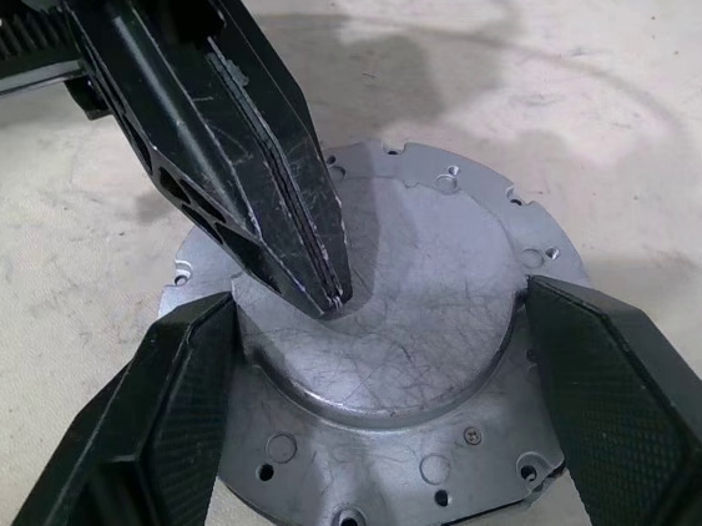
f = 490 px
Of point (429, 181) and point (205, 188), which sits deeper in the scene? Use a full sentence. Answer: Between point (429, 181) and point (205, 188), the object deeper in the scene is point (429, 181).
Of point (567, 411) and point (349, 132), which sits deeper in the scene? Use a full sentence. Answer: Between point (567, 411) and point (349, 132), the object deeper in the scene is point (349, 132).
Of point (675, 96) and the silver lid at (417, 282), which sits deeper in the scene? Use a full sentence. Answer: Between point (675, 96) and the silver lid at (417, 282), the object deeper in the scene is point (675, 96).
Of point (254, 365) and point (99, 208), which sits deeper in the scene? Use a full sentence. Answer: Between point (254, 365) and point (99, 208), the object deeper in the scene is point (99, 208).
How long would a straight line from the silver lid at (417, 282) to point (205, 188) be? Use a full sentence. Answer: The distance separating the silver lid at (417, 282) and point (205, 188) is roughly 4.5cm.
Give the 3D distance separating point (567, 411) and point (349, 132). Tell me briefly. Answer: The real-world distance between point (567, 411) and point (349, 132) is approximately 12.7cm.
